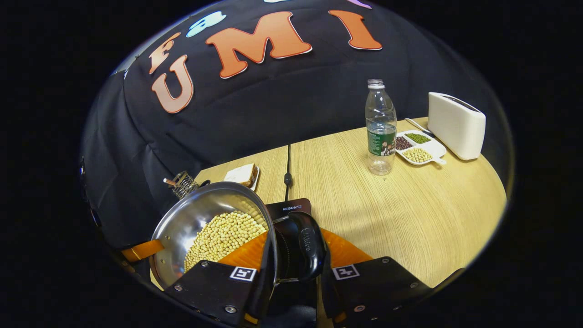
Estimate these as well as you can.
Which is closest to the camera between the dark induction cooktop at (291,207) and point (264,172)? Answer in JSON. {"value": "dark induction cooktop at (291,207)"}
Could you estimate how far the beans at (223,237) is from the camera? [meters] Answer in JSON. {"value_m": 0.188}
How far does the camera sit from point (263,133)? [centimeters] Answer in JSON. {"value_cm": 55.8}
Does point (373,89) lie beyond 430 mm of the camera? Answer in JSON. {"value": false}
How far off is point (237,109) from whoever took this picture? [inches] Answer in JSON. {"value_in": 18.9}
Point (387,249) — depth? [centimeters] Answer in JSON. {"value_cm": 15.5}
